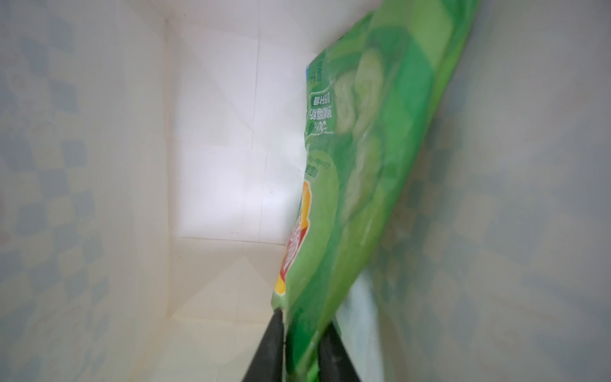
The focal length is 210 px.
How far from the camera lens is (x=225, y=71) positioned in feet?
0.56

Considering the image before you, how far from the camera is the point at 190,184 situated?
207 mm

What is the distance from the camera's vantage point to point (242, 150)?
202mm

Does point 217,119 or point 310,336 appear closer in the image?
point 310,336

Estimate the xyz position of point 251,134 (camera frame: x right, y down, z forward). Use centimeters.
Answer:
(-4.4, -5.8, 19.7)

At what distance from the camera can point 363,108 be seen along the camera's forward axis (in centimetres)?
8.5

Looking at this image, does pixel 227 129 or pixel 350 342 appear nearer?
pixel 350 342

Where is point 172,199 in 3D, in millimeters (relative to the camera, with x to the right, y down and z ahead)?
(-123, -3, 208)

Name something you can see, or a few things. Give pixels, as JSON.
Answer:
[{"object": "green packet", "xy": [363, 165]}]

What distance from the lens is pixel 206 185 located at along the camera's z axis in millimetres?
210

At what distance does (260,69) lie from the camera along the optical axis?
173 mm

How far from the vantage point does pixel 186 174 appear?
20.3 centimetres

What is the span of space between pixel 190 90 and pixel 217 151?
50mm

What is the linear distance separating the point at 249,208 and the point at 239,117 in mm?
84

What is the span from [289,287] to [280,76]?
156 millimetres

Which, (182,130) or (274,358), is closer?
(274,358)

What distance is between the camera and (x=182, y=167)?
0.658 ft

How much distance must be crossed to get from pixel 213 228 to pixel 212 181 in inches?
1.88
